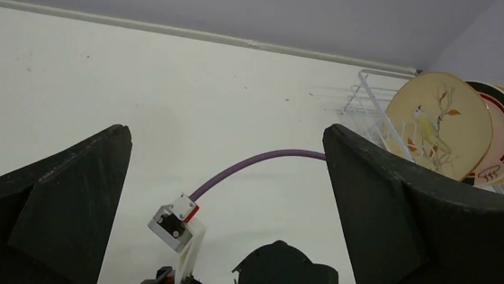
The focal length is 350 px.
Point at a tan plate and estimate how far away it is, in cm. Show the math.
Pixel: (439, 115)
Endpoints: (404, 85), (480, 161)
Apparent size = √((480 − 404)² + (161 − 85)²) = 107 px
Real size ≈ 18.3 cm
Distance from the camera = focal length × real size ÷ apparent size = 350 × 18.3 ÷ 107 = 59.9 cm
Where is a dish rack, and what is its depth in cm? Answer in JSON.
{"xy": [363, 111], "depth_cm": 76.7}
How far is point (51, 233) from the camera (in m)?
0.09
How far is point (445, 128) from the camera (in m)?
0.60
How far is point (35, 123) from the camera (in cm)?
46.2
